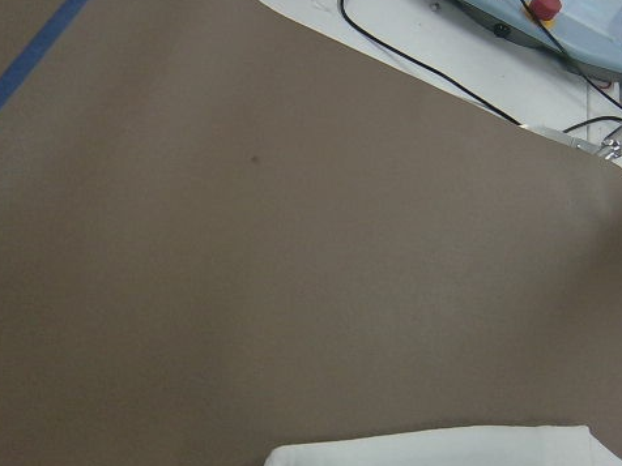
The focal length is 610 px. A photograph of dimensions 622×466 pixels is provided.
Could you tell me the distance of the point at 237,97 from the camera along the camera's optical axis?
33.6cm

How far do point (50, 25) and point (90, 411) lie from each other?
0.204 metres

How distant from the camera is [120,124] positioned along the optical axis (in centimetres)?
30.2

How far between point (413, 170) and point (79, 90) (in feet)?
0.597

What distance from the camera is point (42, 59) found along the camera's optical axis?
12.13 inches

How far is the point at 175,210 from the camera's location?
0.940 ft

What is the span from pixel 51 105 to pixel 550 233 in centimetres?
28.0

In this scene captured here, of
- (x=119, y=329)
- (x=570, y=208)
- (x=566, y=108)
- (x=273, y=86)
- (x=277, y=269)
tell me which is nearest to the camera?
(x=119, y=329)

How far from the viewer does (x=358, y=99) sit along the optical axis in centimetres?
36.5

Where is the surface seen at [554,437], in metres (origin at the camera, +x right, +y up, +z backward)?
(0.113, -0.095, -0.276)

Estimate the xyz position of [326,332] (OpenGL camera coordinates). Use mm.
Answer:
(7, -46, -278)

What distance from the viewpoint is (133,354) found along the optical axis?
0.805 ft

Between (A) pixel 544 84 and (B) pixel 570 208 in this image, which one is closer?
(B) pixel 570 208

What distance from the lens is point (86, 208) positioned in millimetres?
273

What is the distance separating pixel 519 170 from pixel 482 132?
0.109 ft

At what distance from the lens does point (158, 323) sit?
0.838 feet

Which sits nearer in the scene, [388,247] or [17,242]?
[17,242]

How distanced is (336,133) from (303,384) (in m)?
0.149

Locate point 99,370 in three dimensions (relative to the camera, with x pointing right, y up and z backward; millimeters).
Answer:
(-83, -54, -238)

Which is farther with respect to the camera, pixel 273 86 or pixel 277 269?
pixel 273 86

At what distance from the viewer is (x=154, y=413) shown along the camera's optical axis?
0.235 metres

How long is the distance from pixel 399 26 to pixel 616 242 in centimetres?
32.0

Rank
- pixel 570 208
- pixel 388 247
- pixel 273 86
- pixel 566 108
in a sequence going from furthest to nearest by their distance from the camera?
pixel 566 108
pixel 570 208
pixel 273 86
pixel 388 247
